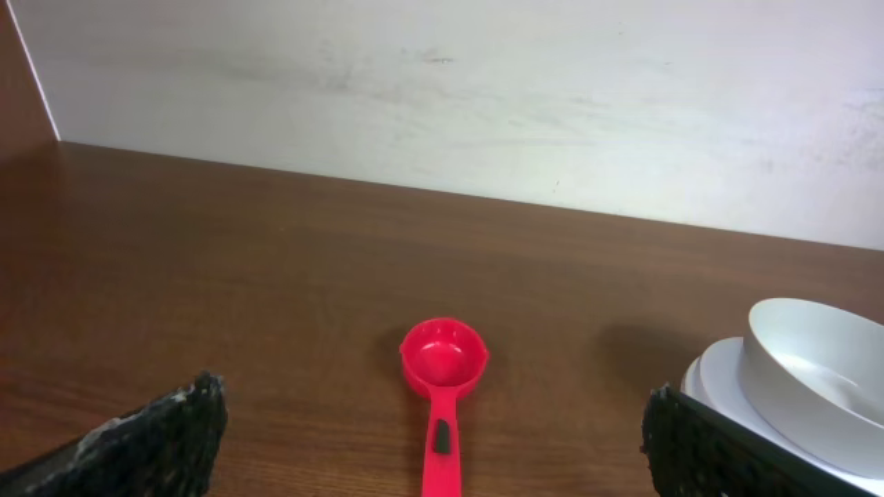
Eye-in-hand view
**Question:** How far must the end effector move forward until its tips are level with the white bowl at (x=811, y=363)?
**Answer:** 7.1 inches

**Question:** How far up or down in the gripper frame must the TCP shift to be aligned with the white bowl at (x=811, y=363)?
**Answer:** 5.6 inches down

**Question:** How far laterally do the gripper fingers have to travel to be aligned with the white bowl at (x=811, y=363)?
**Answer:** 10.4 inches right

